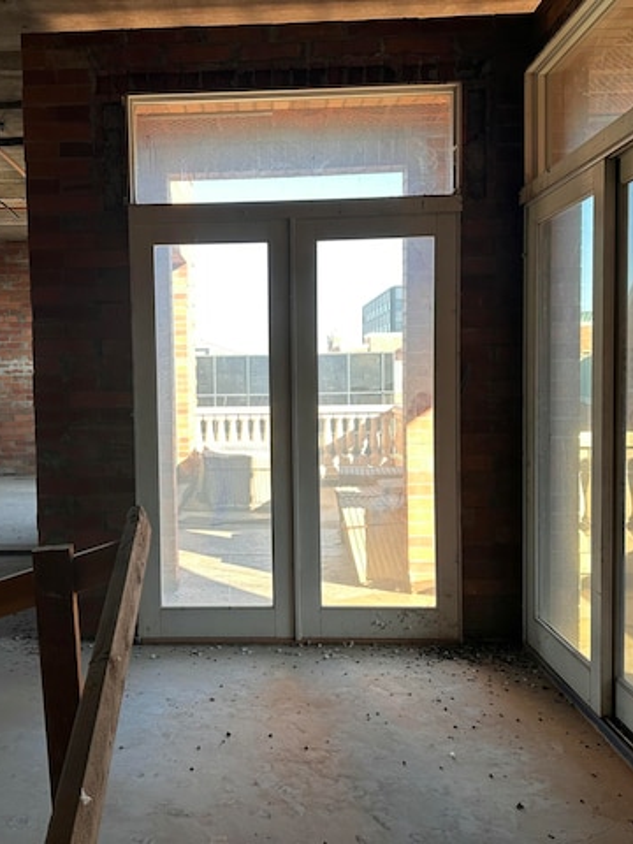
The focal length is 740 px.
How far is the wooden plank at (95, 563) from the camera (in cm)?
153.9
